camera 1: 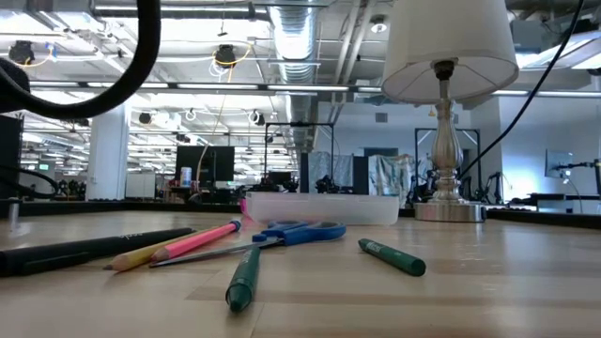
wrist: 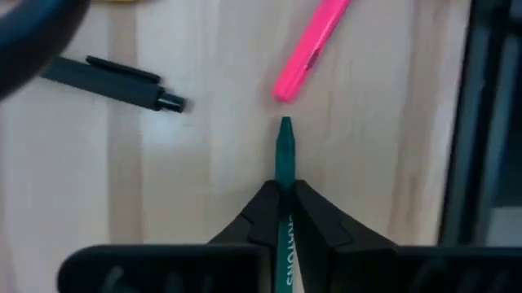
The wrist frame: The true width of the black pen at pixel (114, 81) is 1.3 cm.
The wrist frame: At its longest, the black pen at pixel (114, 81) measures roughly 5.0 cm.
